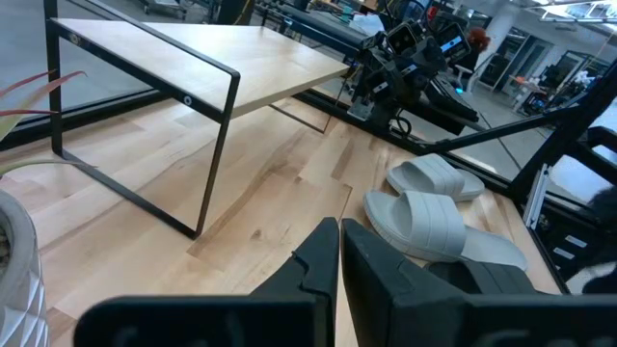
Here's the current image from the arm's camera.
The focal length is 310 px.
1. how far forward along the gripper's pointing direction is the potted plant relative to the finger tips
15 mm
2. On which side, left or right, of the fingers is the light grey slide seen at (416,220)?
right
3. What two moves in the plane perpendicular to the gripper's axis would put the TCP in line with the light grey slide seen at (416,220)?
134 mm right and 146 mm down
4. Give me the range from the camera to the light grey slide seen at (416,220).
428 mm
